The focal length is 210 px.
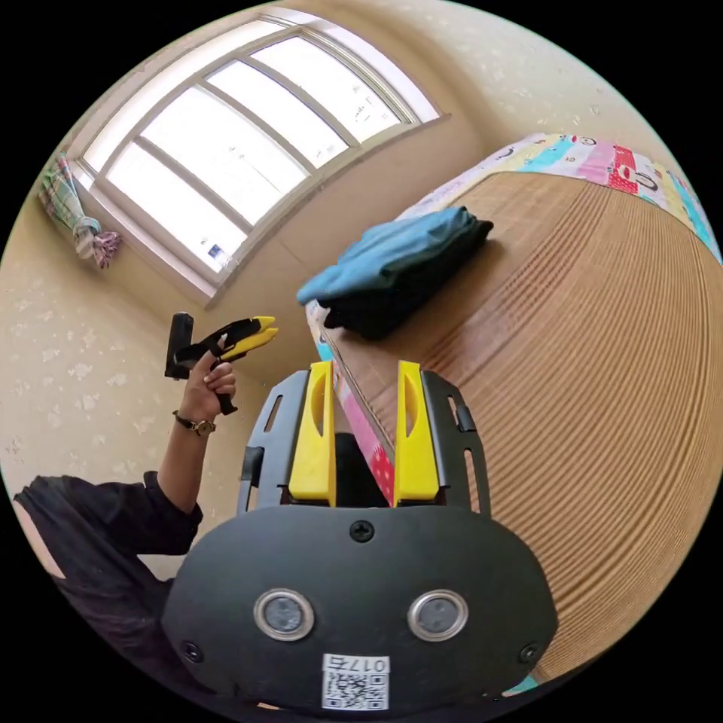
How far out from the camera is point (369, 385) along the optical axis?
1.062 feet

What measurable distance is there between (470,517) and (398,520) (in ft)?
0.066

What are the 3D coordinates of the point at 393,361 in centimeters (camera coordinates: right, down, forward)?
(4.7, -1.0, 31.8)

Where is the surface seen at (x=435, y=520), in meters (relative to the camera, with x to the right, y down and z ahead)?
(0.019, 0.039, 0.045)

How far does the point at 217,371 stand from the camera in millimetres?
293

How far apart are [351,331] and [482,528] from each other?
1.300 ft

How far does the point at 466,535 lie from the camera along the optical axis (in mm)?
40

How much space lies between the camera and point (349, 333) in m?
0.421

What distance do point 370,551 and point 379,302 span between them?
316mm

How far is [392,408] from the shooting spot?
277 mm

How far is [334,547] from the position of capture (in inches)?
1.56

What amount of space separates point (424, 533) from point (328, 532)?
2.4 centimetres

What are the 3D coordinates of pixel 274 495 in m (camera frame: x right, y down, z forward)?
(-0.028, 0.041, 0.057)

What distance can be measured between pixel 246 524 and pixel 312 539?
0.063 ft

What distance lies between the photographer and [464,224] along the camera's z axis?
0.938 feet

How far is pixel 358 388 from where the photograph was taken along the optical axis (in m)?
0.335

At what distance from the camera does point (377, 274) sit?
11.42 inches

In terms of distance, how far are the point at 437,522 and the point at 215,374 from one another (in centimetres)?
35.8
